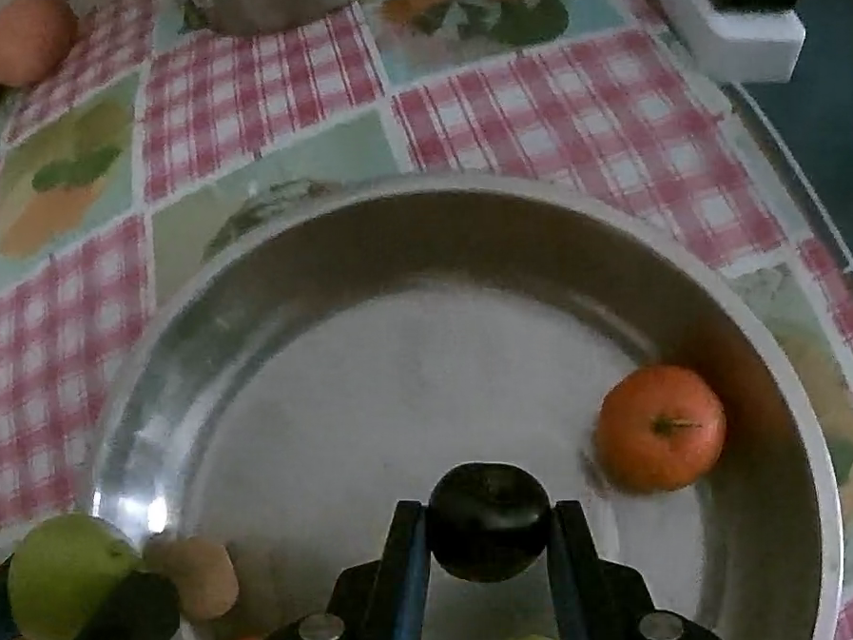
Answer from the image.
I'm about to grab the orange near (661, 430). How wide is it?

36 millimeters

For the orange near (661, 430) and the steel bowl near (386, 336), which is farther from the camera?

the steel bowl

